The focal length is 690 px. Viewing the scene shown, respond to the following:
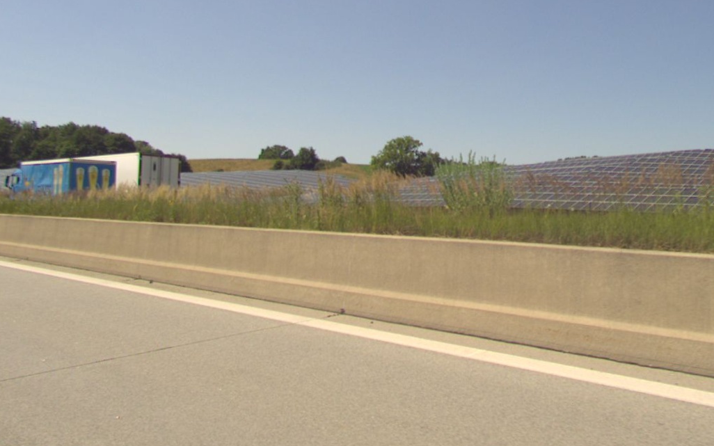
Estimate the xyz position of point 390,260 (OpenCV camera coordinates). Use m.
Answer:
(0.39, 0.40, 7.73)

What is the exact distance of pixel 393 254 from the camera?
25.6ft

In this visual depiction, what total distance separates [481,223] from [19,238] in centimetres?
1228

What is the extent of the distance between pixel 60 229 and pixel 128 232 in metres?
2.85

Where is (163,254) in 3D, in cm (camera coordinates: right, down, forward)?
(-302, 47, 1139)

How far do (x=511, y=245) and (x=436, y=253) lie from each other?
2.97 feet

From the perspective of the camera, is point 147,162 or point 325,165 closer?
point 325,165

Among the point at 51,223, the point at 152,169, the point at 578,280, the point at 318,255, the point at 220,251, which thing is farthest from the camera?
the point at 152,169

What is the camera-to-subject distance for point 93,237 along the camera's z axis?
43.7ft

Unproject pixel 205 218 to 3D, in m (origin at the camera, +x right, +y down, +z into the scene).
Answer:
(-2.37, -0.08, 11.35)

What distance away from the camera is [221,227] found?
1083cm

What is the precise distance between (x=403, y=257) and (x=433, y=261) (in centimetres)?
41

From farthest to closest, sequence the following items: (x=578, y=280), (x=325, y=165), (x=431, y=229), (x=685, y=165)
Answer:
(x=325, y=165)
(x=431, y=229)
(x=578, y=280)
(x=685, y=165)

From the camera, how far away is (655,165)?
6164 millimetres

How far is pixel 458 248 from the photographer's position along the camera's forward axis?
7.06 m

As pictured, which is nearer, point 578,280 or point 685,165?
point 685,165

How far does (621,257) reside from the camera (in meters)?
5.79

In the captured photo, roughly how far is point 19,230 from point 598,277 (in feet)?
45.5

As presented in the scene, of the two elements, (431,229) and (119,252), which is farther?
(119,252)

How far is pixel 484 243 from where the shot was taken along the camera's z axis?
6851 millimetres

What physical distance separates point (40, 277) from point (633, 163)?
10.4 meters

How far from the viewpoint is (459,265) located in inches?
276

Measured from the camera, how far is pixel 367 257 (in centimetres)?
803
